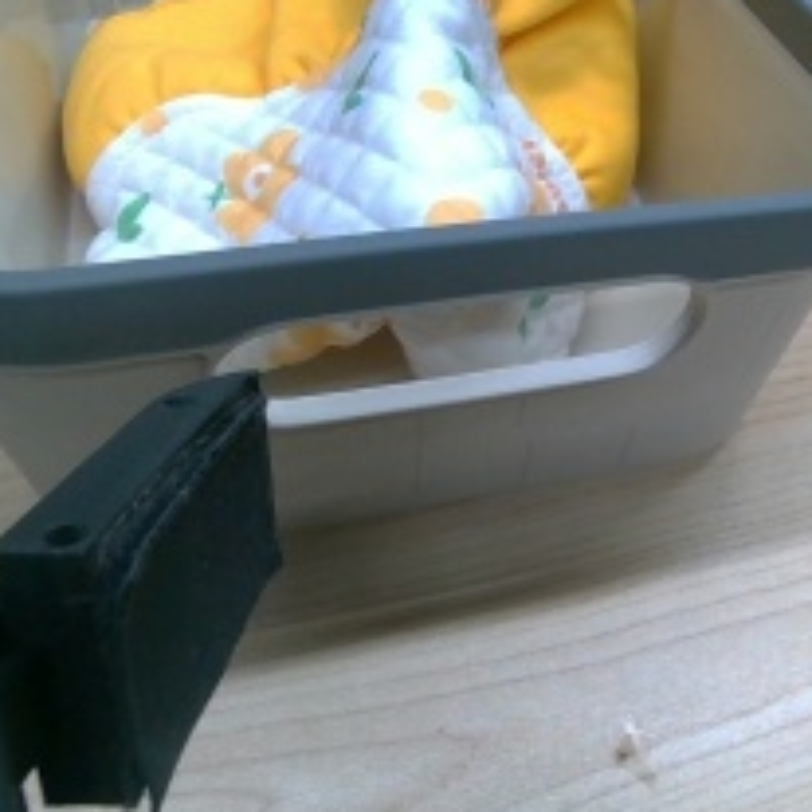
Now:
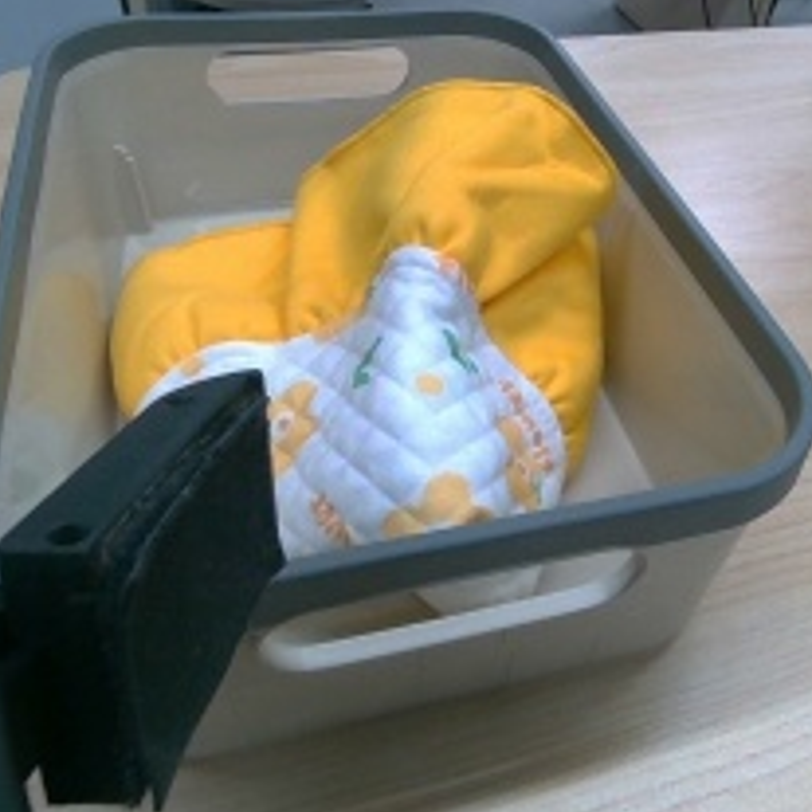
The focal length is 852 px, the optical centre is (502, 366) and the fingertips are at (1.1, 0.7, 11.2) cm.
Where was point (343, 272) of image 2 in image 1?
[335, 19]
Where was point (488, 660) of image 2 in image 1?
[502, 450]
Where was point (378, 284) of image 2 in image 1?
[375, 5]
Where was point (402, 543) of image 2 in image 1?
[400, 236]
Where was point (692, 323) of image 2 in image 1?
[751, 76]
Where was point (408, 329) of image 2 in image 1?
[411, 41]
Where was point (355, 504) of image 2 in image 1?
[339, 231]
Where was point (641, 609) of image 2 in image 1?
[687, 396]
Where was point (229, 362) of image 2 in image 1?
[196, 118]
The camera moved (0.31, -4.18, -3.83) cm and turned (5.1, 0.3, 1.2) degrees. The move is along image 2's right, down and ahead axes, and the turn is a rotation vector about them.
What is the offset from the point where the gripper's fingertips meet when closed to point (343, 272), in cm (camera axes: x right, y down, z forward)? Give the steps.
Same point in image 1: (335, 19)
Lens distortion: small
Corrected for the turn = (335, 19) rotated by (-5.1, -0.3, -1.2) degrees = (329, 108)
Shift in y = 108 - 272 = -164 px
Pixels from centre = 108 - 366 = -258 px
Depth = (focal length * move down - pixels from centre * move ahead) / shift = (852 * (-4.18) - (-258) * (-3.83)) / (-164) = (-3561.36 - 988.14) / (-164) = -4549.5 / (-164) = 27.7 cm
Right of the camera = (x - centre x) * depth / focal length = (343 - 502) * 27.7 / 852 = -5.2 cm
Down from the camera = (y - centre y) * depth / focal length = (272 - 366) * 27.7 / 852 = -3.1 cm
From the fingertips = (right, down, depth) - fingertips = (-5.2, -3.1, 27.7) - (1.1, 0.7, 11.2) = (-6.3, -3.8, 16.5) cm
Would closing now pinch that exact spot? no
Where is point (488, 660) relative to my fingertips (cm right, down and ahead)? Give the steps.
Same point in image 1: (502, 450)
Lens distortion: small
Corrected for the turn = (502, 450) rotated by (-5.1, -0.3, -1.2) degrees = (500, 527)
Shift in y = 527 - 660 = -133 px
Pixels from centre = 527 - 366 = 161 px
Depth = (focal length * move down - pixels from centre * move ahead) / shift = (852 * (-4.18) - 161 * (-3.83)) / (-133) = (-3561.36 - (-616.63)) / (-133) = -2944.73 / (-133) = 22.1 cm
Right of the camera = (x - centre x) * depth / focal length = (488 - 502) * 22.1 / 852 = -0.4 cm
Down from the camera = (y - centre y) * depth / focal length = (660 - 366) * 22.1 / 852 = 7.6 cm
From the fingertips = (right, down, depth) - fingertips = (-0.4, 7.6, 22.1) - (1.1, 0.7, 11.2) = (-1.5, 6.9, 10.9) cm
Would closing now pinch that exact spot? no
